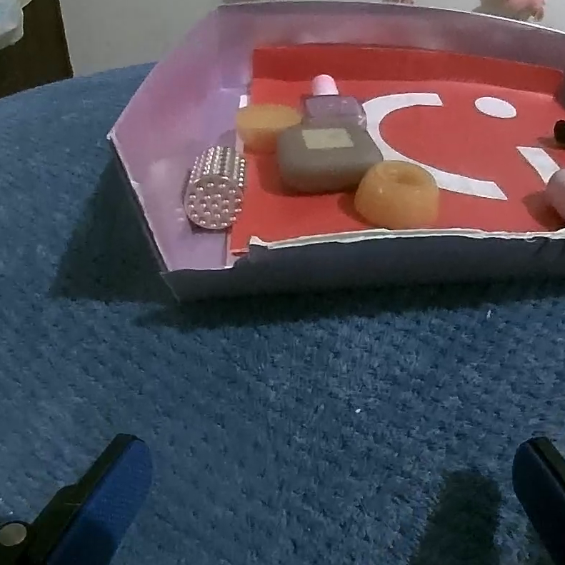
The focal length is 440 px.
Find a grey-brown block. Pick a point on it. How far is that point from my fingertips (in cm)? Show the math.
Where the fingertips would meet: pixel (328, 429), depth ≈ 13.1 cm
Grey-brown block: pixel (326, 158), depth ≈ 18.9 cm
Ahead = object depth - fingertip depth = 18.9 - 13.1 = 5.8 cm
Right of the fingertips ≈ -0.1 cm
Down from the fingertips ≈ -10.4 cm
Total distance = √(ahead² + right² + down²) = √(5.8² + (-0.1)² + (-10.4)²) = 11.9 cm
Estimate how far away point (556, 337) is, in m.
0.153
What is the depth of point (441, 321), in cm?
15.6
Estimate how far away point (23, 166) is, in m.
0.227
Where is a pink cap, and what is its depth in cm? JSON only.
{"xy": [325, 83], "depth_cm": 25.9}
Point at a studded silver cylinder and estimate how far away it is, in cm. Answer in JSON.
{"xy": [213, 195], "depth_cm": 16.6}
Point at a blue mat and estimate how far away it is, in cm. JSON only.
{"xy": [296, 416], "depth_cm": 13.0}
